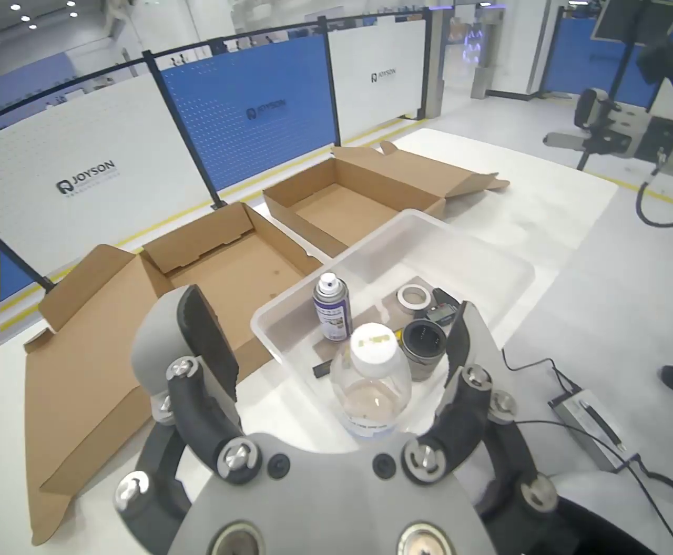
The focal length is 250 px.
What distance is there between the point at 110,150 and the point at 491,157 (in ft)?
7.685

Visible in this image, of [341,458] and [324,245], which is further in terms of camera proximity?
[324,245]

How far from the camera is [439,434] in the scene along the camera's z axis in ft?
0.220

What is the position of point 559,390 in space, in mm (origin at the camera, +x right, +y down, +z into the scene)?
(890, 403, 923)

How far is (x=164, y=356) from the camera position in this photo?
0.297ft

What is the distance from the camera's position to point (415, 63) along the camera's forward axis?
2731 mm

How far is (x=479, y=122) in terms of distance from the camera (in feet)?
9.307

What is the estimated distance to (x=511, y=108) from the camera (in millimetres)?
3120

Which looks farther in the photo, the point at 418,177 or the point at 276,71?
the point at 276,71

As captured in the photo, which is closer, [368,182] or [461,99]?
[368,182]

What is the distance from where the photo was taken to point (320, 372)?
1.103ft

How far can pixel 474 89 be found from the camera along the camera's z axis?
3.423 metres

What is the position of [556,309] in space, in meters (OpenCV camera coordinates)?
(1.083, 0.107, 1.157)

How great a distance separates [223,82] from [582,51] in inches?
172.44

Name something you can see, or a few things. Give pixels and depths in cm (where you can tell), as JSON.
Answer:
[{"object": "bottle", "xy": [371, 368]}, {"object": "spray can", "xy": [332, 308], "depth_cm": 30.1}]

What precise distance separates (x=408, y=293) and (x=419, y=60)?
11.889 ft

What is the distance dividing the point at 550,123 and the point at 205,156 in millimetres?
3713

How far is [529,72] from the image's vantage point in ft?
9.970
